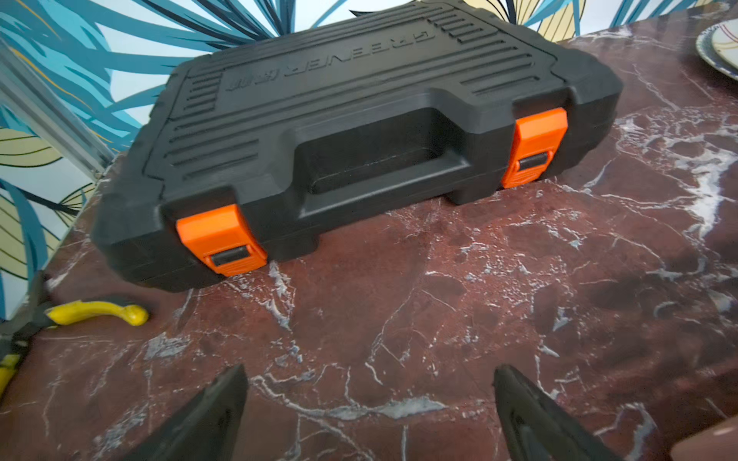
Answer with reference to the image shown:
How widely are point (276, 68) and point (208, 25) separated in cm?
15.0

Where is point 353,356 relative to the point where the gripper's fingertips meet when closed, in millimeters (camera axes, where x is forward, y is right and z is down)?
(67, -9, 24)

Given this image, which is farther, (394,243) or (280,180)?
(394,243)

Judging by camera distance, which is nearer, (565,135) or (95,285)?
(565,135)

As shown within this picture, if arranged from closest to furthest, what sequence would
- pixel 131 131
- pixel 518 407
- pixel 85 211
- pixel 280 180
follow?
pixel 518 407 < pixel 280 180 < pixel 85 211 < pixel 131 131

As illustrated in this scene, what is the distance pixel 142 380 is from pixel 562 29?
660 mm

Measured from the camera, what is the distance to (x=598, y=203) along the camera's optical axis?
0.207 metres

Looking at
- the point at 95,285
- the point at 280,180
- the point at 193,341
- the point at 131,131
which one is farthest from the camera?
the point at 131,131

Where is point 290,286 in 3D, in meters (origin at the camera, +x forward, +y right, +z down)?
(0.197, -0.060, 0.041)

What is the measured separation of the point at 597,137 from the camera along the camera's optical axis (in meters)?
0.193

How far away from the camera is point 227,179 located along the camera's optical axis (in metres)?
0.156

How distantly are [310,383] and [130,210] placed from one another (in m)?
0.144

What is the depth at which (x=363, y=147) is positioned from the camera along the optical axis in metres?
0.194

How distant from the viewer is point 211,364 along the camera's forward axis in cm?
17.0

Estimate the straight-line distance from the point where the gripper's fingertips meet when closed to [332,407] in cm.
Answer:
7.1

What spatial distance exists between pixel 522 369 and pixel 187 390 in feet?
0.664

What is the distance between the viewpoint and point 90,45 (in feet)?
1.008

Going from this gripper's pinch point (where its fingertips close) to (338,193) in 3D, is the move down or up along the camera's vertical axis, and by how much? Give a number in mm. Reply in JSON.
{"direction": "up", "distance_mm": 73}

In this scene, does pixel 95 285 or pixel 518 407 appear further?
pixel 95 285

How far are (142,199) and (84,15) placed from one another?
308 mm

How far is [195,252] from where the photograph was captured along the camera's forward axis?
0.541 ft

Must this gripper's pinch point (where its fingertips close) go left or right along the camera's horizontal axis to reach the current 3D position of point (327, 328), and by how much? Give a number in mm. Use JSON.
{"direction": "left", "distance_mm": 28}

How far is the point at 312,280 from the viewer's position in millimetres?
198

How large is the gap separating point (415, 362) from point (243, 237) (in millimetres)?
129

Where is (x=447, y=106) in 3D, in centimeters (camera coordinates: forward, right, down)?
(17.9, 5.5, -8.0)

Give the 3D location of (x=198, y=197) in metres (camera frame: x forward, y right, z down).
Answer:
(0.154, -0.101, -0.018)

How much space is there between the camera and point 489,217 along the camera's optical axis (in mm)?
212
